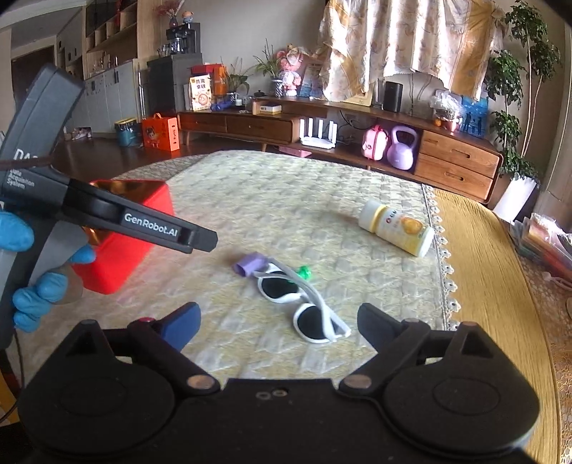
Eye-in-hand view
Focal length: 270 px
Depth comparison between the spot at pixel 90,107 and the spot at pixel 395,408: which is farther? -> the spot at pixel 90,107
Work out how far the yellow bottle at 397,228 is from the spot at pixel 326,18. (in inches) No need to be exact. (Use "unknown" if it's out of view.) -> 68 inches
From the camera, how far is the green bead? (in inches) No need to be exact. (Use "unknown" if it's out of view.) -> 11 inches
